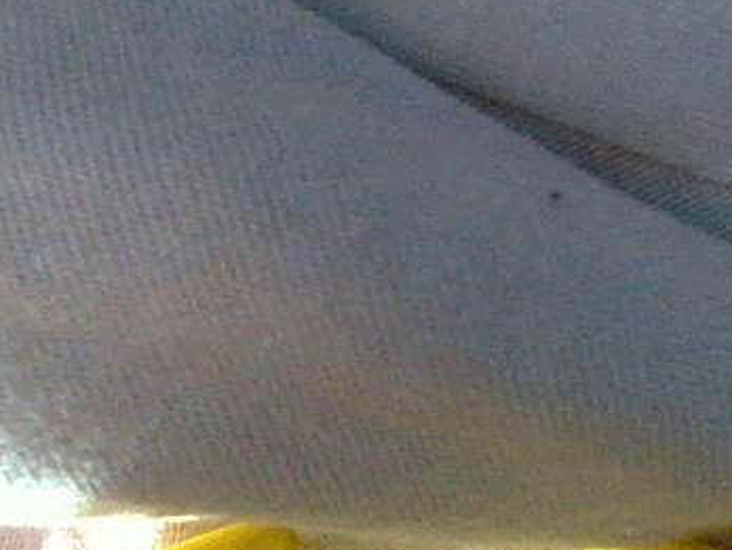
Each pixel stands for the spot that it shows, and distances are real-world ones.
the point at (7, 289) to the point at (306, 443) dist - 25 mm
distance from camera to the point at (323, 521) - 69 mm
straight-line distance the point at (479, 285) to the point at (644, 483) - 21 mm
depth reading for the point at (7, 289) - 64 mm
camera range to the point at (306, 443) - 66 mm
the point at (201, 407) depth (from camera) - 65 mm
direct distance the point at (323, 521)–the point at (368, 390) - 13 mm
